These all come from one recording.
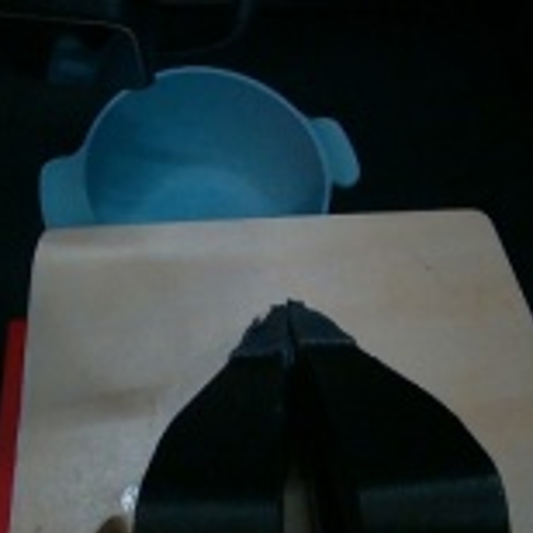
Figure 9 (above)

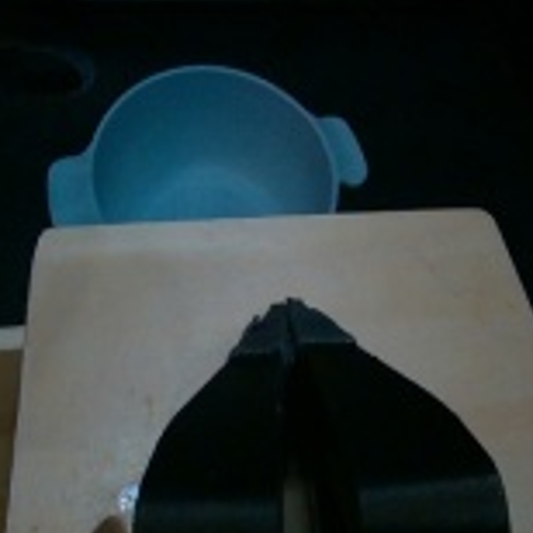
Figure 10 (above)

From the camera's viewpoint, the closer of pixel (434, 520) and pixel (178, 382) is pixel (434, 520).
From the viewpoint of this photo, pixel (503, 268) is 7.1 inches away.
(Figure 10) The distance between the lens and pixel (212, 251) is 6.8 inches.
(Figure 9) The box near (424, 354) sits 6.4 inches from the camera.
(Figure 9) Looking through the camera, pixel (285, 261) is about 6.9 inches away.
